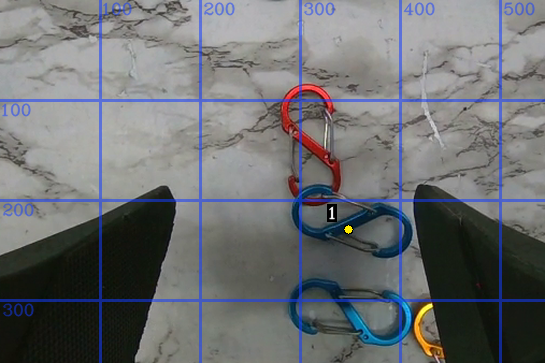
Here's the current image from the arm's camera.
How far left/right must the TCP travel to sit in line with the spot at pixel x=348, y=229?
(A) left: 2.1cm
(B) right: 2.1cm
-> (B)
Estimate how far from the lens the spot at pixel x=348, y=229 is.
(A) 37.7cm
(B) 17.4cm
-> (B)
